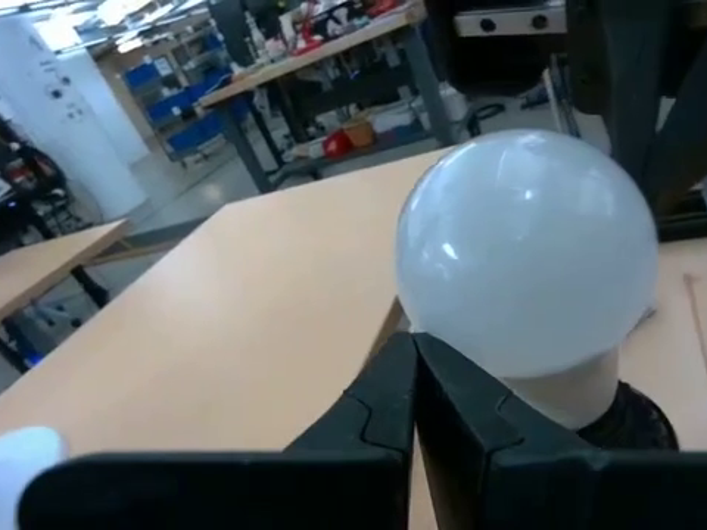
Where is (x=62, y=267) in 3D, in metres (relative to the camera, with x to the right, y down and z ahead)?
(-0.755, 0.006, 1.259)

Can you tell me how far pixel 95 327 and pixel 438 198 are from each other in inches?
39.19

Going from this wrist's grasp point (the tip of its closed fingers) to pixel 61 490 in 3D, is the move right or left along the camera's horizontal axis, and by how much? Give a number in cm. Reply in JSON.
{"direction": "left", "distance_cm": 3.5}

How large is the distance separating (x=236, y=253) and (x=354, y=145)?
1918mm

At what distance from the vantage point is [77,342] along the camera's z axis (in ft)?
3.012

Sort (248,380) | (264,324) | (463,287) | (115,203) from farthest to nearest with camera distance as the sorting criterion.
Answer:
(115,203), (264,324), (248,380), (463,287)

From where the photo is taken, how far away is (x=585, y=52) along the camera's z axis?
0.524ft

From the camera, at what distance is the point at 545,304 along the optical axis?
10.3cm

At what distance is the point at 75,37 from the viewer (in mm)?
4625

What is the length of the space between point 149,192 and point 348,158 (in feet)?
9.015

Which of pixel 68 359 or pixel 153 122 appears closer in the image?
pixel 68 359

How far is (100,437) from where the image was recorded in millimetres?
614

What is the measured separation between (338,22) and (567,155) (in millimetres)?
2405

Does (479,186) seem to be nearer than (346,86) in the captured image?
Yes

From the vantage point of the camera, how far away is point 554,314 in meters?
0.103

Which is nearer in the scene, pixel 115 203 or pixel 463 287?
pixel 463 287

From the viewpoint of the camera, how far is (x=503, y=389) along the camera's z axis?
0.243 ft

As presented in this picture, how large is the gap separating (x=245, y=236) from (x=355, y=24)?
1.549 metres

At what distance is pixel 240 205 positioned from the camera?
4.178 feet

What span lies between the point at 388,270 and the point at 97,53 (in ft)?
17.810

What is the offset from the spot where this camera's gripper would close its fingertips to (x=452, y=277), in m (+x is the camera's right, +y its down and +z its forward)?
(0.009, -0.017, 0.000)

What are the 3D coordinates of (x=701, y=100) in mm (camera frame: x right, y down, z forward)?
(89, -42, 118)

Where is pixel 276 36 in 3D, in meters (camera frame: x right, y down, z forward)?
(-0.414, -1.232, 2.581)

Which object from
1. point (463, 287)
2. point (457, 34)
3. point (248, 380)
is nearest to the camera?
point (463, 287)

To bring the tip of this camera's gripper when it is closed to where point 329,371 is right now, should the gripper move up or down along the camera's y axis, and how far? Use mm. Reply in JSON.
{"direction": "down", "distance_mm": 101}

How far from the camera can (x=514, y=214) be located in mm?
108

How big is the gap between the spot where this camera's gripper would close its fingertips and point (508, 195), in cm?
4.3
